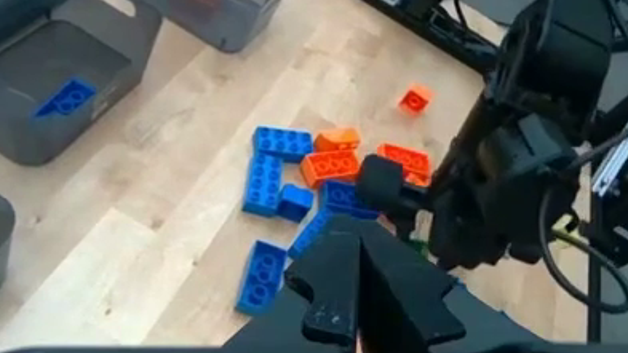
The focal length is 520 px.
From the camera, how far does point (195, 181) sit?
52.6cm

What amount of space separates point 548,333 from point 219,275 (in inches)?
14.97

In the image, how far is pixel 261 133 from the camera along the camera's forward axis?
569 millimetres

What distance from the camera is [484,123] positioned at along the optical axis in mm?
421

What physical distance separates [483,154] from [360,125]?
28.2 centimetres

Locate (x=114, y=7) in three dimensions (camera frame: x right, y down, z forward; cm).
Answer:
(-21.5, -18.2, 54.4)

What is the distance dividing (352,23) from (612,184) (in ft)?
1.562

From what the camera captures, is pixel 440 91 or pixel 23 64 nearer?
pixel 23 64

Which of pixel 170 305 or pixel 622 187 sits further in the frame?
pixel 622 187

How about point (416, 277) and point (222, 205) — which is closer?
point (416, 277)

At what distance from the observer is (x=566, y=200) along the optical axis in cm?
37.5

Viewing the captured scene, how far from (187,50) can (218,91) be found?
0.229 ft

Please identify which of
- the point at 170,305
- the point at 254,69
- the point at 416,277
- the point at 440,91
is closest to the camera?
the point at 416,277

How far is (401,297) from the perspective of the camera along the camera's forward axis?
0.071 m

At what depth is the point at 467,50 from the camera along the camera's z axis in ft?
2.768

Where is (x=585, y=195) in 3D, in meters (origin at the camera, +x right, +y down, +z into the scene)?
(0.401, 0.028, 0.769)

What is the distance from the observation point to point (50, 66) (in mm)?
533

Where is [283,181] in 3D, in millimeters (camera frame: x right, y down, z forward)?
(-34, 5, 566)

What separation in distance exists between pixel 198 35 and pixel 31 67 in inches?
7.93

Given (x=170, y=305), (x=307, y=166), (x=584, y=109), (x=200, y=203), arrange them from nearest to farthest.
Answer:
(x=584, y=109) → (x=170, y=305) → (x=200, y=203) → (x=307, y=166)

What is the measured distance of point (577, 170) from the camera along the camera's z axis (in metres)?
0.367

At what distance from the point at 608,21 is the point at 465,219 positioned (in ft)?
0.629

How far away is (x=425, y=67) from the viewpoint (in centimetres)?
80.1
